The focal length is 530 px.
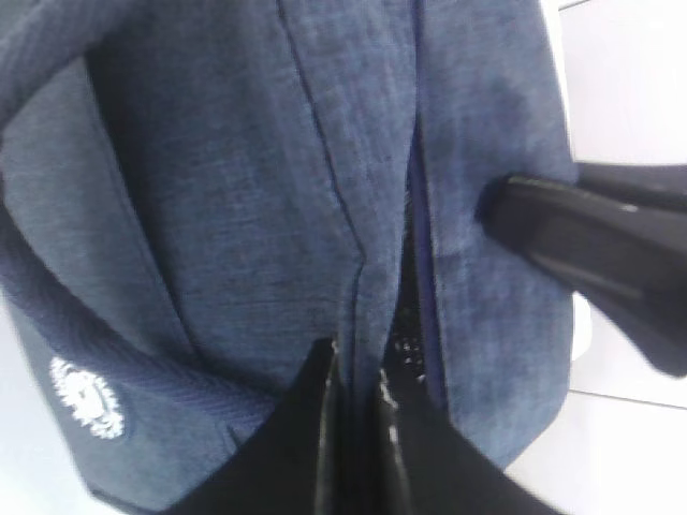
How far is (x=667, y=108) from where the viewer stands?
1.940 feet

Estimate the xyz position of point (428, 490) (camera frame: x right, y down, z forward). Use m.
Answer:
(0.010, 0.030, 0.065)

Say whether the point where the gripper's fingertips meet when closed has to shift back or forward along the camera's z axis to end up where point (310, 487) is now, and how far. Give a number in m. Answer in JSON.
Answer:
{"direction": "back", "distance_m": 0.055}

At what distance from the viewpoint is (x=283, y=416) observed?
84mm

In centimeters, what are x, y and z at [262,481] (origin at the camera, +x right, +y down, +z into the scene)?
(-1.0, 3.1, 6.7)

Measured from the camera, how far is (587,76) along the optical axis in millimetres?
631

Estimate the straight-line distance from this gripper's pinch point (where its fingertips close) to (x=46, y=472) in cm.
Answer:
23.6

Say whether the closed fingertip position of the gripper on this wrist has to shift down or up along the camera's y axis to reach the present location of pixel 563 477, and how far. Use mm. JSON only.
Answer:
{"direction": "down", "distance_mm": 338}

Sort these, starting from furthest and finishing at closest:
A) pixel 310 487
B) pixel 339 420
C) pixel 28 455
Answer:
pixel 28 455 > pixel 339 420 > pixel 310 487

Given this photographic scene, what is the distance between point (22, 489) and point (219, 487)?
266 mm

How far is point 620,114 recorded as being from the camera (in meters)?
0.620

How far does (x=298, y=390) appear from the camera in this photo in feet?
0.304

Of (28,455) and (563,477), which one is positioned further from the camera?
(563,477)

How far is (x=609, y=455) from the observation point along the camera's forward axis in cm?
77.1

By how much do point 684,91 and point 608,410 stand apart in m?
0.444

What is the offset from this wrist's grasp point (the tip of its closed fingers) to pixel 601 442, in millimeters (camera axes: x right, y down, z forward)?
(372, 263, 654)

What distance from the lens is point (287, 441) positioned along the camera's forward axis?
7.7 centimetres

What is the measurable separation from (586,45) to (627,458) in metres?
0.567

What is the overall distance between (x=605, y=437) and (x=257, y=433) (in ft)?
2.734

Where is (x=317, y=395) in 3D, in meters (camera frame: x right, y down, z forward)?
(-0.005, 0.027, 0.091)

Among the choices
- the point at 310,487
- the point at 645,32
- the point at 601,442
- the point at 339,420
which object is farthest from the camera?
the point at 601,442

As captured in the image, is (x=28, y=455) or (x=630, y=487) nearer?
(x=28, y=455)

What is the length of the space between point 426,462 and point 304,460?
1.7 centimetres

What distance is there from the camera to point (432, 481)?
0.067 metres

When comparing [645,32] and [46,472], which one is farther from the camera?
[645,32]

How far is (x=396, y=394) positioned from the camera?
9.1cm

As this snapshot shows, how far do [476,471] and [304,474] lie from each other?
0.022 m
